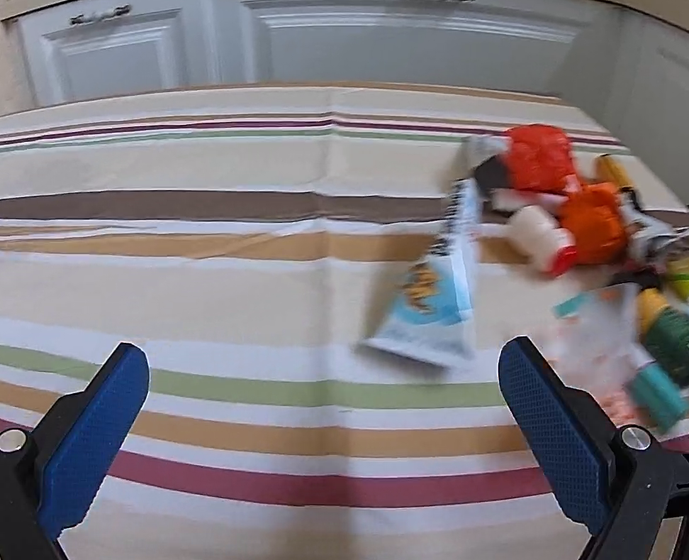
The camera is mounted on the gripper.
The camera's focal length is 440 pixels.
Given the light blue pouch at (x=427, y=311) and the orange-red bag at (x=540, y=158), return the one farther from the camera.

the orange-red bag

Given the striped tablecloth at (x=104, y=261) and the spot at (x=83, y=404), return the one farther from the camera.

the striped tablecloth at (x=104, y=261)

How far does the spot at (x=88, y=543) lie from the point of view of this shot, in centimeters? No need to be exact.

about 11cm

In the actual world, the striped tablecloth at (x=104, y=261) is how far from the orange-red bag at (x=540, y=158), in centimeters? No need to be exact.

about 26cm

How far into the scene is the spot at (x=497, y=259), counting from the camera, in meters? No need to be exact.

about 0.23m

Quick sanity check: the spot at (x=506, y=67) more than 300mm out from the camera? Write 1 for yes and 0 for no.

1

